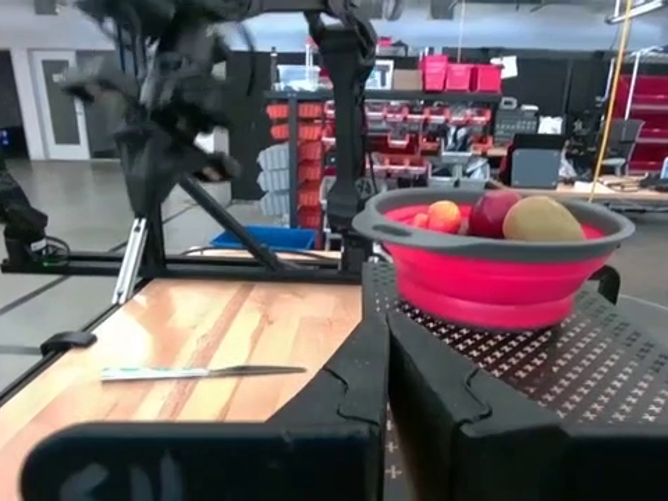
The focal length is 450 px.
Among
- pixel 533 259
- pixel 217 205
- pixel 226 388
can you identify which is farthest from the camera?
pixel 217 205

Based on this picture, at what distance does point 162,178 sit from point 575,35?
211.20 inches

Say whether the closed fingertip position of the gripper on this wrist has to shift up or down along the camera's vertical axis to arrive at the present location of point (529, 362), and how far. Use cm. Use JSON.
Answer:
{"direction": "down", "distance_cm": 5.5}

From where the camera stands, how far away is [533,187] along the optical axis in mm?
2244

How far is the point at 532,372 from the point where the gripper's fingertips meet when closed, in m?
0.216

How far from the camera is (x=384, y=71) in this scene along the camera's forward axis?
225.1 centimetres

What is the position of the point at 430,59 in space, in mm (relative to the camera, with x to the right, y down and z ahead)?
(471, -930, 2175)

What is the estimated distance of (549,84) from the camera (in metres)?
4.517

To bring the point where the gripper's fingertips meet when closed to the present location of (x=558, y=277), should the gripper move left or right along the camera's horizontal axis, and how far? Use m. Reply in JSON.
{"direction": "right", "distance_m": 0.134}

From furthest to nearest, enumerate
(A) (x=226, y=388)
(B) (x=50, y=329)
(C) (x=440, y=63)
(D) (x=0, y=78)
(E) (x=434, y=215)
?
(D) (x=0, y=78) → (B) (x=50, y=329) → (C) (x=440, y=63) → (A) (x=226, y=388) → (E) (x=434, y=215)

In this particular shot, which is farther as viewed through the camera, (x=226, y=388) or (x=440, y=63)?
(x=440, y=63)

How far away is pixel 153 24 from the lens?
0.405 metres

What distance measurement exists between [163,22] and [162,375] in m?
0.366

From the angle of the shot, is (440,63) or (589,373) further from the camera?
(440,63)

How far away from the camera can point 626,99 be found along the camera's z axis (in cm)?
391.1

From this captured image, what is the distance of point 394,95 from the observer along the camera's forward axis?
2.243 metres

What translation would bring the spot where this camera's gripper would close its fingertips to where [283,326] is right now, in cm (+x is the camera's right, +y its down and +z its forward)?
(-8.3, 8.8, 52.6)

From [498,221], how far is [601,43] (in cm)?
535.6

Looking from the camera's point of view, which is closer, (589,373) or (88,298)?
(589,373)

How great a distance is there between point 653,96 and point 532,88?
107.2cm

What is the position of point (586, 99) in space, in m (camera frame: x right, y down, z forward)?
(2.556, -1.528, 4.489)

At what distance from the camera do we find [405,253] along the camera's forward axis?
12.55 inches

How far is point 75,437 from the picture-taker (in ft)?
0.113

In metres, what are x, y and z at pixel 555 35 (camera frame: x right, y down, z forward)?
(2.291, -2.219, 4.581)

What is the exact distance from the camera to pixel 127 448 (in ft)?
0.114

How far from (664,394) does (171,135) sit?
0.419m

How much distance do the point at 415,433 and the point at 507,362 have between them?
0.244m
